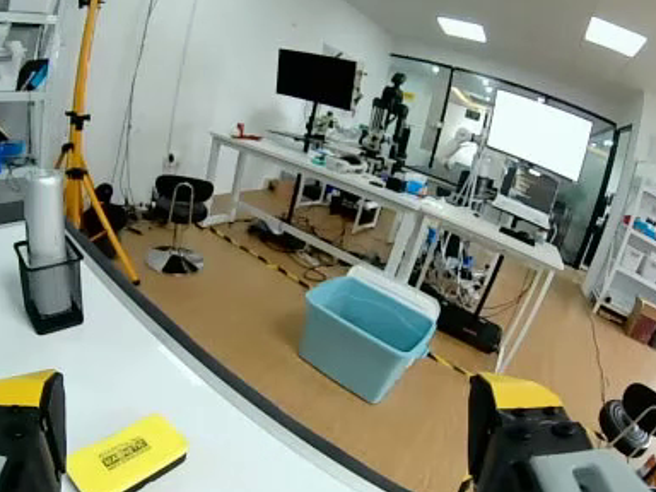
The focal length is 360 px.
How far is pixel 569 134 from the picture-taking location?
5.239 ft

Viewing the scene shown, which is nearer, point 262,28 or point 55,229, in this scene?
point 55,229

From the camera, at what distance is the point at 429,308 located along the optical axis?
173.9cm

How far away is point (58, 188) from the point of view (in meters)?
0.316

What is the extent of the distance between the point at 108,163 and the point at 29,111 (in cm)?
81.0

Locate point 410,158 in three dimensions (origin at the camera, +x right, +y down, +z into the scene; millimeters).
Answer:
(1418, -1440, 5817)

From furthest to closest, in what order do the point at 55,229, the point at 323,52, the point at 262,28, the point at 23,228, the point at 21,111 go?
the point at 323,52, the point at 262,28, the point at 21,111, the point at 23,228, the point at 55,229

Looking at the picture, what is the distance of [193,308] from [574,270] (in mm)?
5078

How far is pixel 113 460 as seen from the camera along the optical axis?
0.717 ft

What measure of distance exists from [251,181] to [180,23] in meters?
1.943

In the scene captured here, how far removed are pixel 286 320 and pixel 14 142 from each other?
1.829 metres

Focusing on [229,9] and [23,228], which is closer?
[23,228]

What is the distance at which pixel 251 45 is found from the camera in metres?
3.029

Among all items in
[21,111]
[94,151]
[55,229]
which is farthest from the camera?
[94,151]

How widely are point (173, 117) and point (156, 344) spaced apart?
107.18 inches

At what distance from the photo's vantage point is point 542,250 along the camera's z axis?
64.05 inches

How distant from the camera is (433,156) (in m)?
5.627

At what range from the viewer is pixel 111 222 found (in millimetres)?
1816

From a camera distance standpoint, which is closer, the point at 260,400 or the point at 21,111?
the point at 260,400

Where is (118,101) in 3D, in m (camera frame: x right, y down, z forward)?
(-1.488, -1.048, 2.134)

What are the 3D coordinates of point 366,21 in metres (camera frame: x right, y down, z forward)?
(0.696, -3.283, 4.587)

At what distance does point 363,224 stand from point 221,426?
3.545m

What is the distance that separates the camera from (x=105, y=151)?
2194 mm
